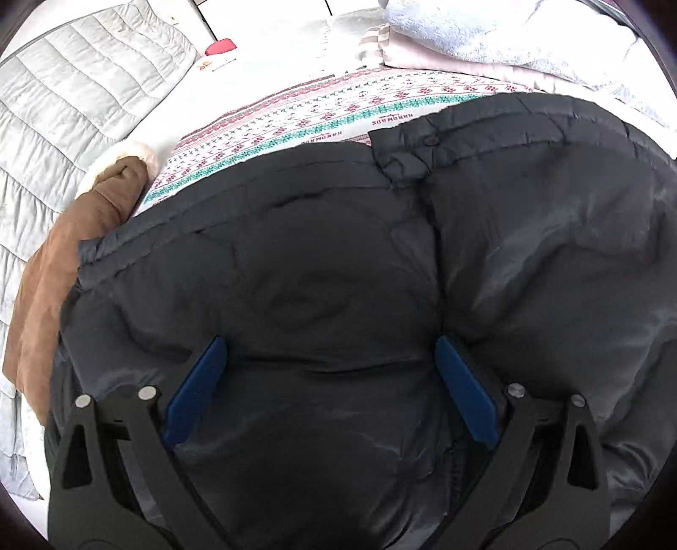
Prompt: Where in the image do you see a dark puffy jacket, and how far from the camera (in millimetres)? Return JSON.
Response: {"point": [338, 253], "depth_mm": 116}

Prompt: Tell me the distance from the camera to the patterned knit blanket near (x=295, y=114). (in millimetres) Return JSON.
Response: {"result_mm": 259}

